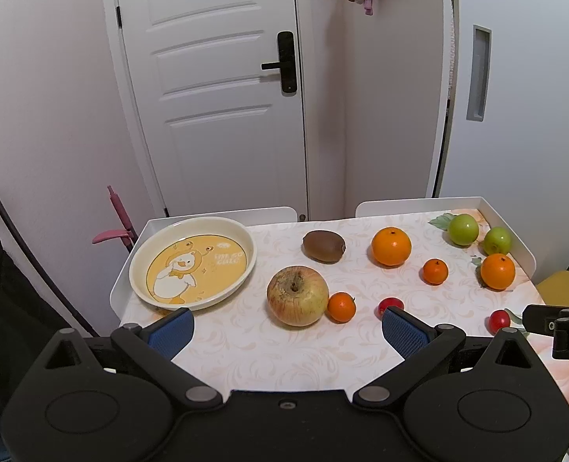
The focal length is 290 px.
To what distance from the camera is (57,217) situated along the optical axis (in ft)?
2.368

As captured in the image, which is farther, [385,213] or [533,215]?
[533,215]

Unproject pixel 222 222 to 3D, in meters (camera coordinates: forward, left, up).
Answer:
(0.494, 0.106, 0.015)

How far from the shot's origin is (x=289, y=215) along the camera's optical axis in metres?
0.511

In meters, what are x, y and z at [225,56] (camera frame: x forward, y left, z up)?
(1.050, 0.246, 0.733)

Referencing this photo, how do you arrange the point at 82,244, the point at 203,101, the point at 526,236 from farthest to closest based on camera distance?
the point at 203,101
the point at 82,244
the point at 526,236

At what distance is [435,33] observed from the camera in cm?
39.8

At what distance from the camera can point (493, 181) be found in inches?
22.10

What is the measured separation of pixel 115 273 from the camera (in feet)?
3.450

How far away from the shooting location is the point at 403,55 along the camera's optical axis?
555 millimetres

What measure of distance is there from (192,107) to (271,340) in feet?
3.776

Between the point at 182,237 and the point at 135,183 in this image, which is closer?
the point at 182,237

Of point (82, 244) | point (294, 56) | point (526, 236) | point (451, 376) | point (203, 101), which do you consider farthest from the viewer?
point (203, 101)

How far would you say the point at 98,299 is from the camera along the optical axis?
2.941 feet

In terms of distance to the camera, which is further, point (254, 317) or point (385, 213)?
point (385, 213)

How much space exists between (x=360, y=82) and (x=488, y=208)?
26.24 inches

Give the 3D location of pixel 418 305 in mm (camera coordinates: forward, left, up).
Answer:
(368, -186, -102)

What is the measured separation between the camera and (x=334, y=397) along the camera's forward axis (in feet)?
0.192

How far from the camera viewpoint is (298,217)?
1602mm

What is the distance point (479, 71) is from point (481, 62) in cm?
2.0

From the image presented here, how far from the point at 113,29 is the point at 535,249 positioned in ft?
6.109

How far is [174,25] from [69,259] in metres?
0.994

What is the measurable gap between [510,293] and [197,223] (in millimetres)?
540
